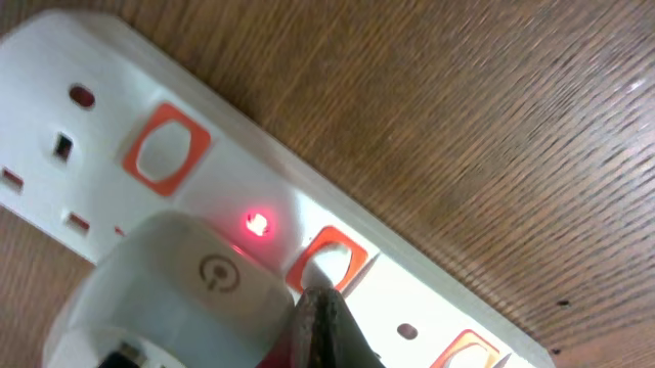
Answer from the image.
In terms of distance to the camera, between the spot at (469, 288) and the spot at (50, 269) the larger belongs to the spot at (50, 269).
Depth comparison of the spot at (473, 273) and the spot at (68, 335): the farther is the spot at (473, 273).
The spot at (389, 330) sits 101mm from the camera.
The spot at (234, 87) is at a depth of 99mm.
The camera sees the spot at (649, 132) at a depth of 88mm.
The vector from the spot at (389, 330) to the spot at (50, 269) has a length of 162mm.
